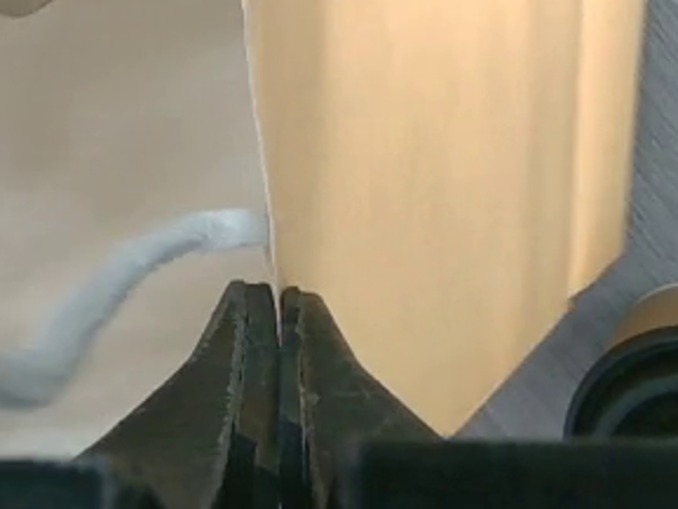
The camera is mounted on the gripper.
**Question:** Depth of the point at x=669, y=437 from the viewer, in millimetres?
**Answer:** approx. 307 mm

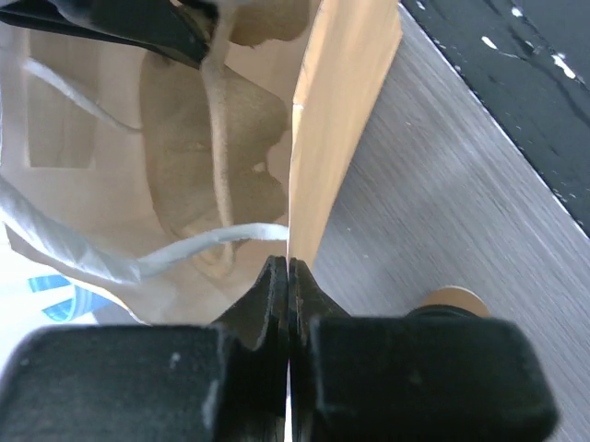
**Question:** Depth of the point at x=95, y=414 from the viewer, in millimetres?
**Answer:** approx. 29 mm

